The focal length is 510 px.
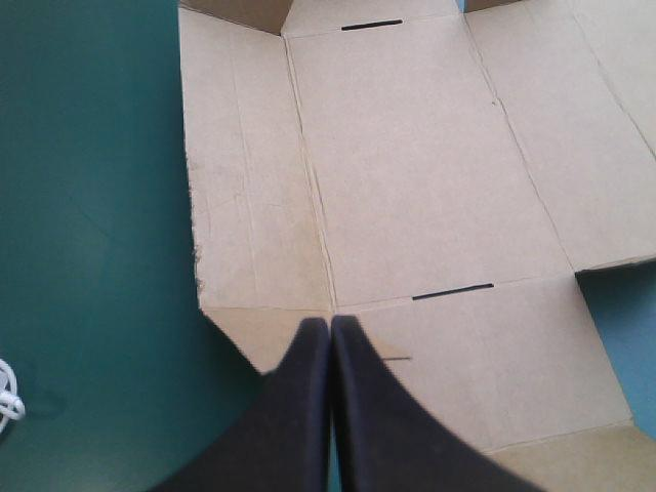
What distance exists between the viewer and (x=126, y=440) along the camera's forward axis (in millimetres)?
322

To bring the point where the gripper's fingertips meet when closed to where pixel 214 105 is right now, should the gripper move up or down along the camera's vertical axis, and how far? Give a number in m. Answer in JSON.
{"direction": "up", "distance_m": 0.120}

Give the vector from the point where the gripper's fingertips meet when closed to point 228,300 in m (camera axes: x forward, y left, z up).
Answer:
(0.189, 0.060, -0.017)

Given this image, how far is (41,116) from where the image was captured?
440mm

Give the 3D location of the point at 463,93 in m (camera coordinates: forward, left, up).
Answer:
(0.444, -0.122, 0.111)

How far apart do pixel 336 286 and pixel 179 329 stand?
0.373ft

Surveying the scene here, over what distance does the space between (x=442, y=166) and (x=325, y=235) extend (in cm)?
11.3

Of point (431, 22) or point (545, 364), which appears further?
point (431, 22)

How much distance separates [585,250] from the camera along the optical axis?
0.377 meters

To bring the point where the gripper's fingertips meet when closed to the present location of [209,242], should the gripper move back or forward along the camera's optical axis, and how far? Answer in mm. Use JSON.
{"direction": "forward", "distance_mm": 205}

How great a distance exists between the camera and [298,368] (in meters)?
0.091

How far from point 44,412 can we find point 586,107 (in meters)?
0.471

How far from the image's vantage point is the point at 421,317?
35.6 cm

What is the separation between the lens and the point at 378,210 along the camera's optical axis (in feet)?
1.293

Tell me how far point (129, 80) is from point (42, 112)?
7.7cm

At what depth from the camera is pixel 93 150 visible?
1.387 feet

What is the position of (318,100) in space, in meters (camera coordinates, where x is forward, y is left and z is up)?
(0.441, 0.005, 0.104)

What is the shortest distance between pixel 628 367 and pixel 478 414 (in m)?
0.106

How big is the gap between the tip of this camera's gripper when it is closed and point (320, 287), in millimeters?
242

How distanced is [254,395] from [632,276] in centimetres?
27.9

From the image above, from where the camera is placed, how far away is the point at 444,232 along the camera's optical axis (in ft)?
1.265

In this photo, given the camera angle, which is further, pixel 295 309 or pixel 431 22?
pixel 431 22

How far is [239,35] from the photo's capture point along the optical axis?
0.447 metres

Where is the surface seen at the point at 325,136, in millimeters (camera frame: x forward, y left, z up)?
(423, -1, 70)

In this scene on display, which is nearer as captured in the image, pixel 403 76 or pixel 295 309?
pixel 295 309
